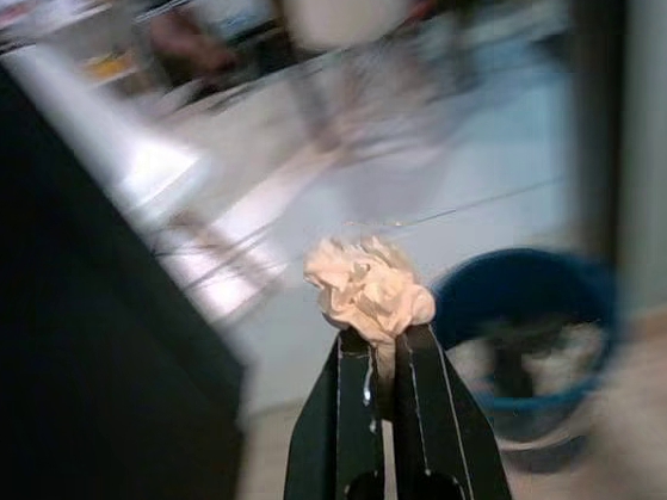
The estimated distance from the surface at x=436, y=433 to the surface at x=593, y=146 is 816 mm.
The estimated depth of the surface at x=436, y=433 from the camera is 72 mm.
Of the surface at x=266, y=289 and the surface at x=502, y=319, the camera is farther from the surface at x=266, y=289.
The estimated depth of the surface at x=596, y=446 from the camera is 797 mm.
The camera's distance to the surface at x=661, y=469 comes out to 757 mm.
